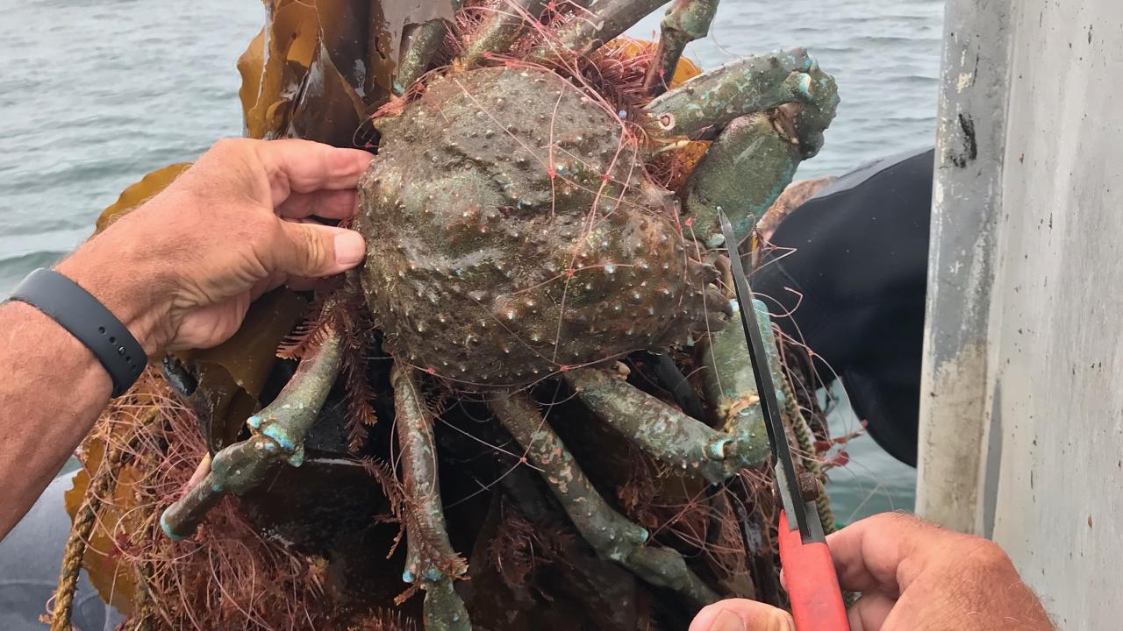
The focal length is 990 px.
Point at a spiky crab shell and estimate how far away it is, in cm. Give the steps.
Position in the image: (518, 232)
Opposite edges: (380, 155), (697, 330)
Size in the image = sqrt((697 - 380)**2 + (330 - 155)**2) = 362 px
Real size ~ 17.0 cm
Depth = focal length * real size / size in the image = 990 * 17.0 / 362 = 46.5 cm
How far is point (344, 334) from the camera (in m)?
0.502
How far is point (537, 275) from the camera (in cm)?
45.8
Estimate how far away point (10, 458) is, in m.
0.433
